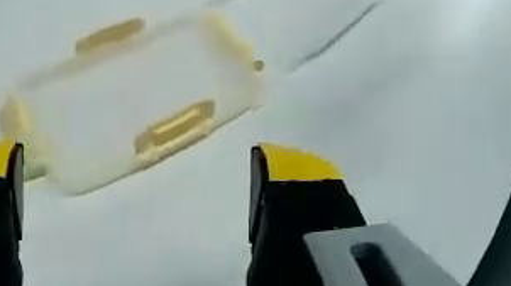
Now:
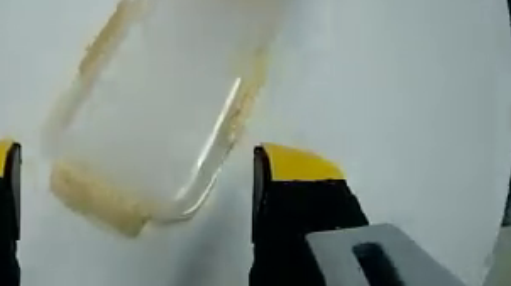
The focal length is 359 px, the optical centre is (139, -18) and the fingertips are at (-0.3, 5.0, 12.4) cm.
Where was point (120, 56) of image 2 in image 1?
[112, 59]
